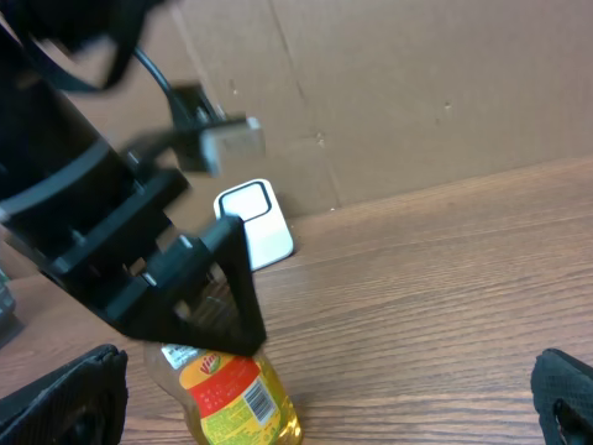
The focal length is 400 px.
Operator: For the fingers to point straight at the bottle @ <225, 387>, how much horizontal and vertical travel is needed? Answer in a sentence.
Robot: The gripper is lined up with the bottle @ <225, 387> once it moves 0.069 m to the left and 0.117 m down.
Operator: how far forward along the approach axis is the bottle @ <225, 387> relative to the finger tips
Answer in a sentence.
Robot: The forward distance from the fingertips along the gripper's pointing direction to the bottle @ <225, 387> is 0.102 m.
